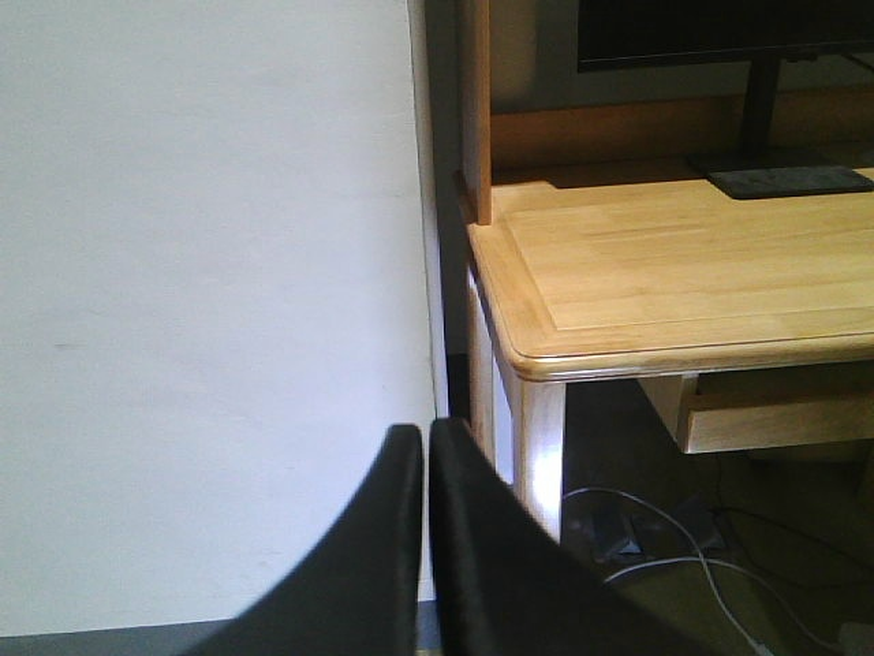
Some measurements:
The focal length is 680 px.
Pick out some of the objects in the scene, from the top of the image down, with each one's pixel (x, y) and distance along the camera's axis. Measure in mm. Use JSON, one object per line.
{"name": "black computer monitor", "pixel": [612, 33], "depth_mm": 773}
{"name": "white panel", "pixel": [213, 301], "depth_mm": 821}

